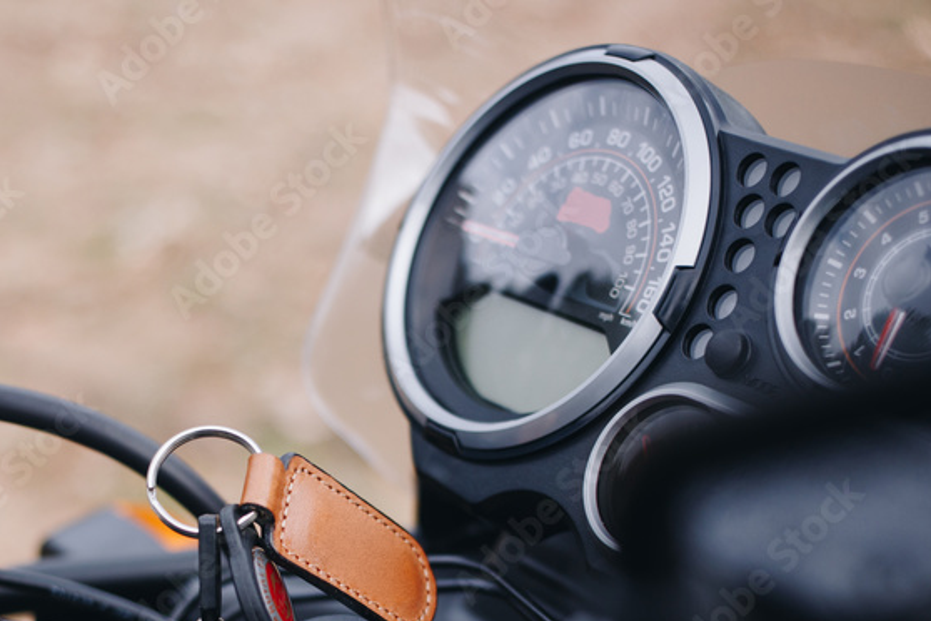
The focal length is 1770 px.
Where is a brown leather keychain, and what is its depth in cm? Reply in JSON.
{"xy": [322, 533], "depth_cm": 42.6}
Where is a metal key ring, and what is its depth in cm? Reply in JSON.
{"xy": [171, 451], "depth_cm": 45.5}
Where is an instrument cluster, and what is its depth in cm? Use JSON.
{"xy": [694, 277], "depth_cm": 50.5}
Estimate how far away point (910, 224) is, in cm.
47.0
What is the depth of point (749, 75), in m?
0.532
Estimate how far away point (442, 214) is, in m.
0.577
